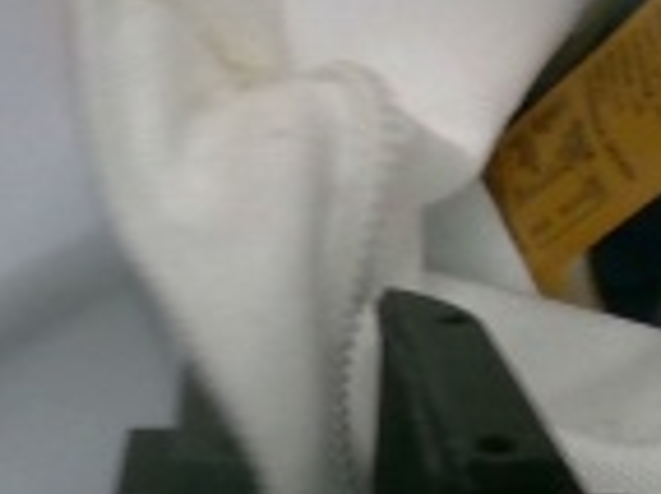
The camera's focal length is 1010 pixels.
Prompt: Guess how far the point at [284, 279] is from the lens.
Response: about 9.5cm

Prompt: Camera-to-point at [265, 339] range?
Response: about 9.2cm

Prompt: What depth would a depth sensor at the camera report for the point at [381, 427]?
Response: about 9.4cm

Prompt: How far is the point at [71, 270] from where the picture was taken?
Response: about 18.7cm

